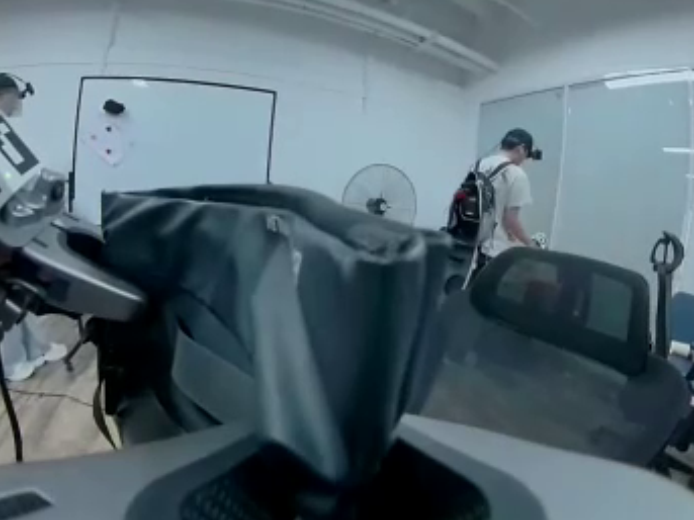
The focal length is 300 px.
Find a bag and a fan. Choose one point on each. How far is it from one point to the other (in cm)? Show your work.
Bag: at (472, 215), depth ~ 182.4 cm
Fan: at (379, 189), depth ~ 296.0 cm
Difference in the image plane ~ 58.2 cm
Depth difference = 296.0 - 182.4 = 113.6 cm
Straight-line distance = sqrt(difference in the image plane**2 + depth difference**2) = sqrt(58.2**2 + 113.6**2) = 127.6 cm
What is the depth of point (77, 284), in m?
0.169
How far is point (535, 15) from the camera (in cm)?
245.8
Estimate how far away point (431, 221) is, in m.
3.622
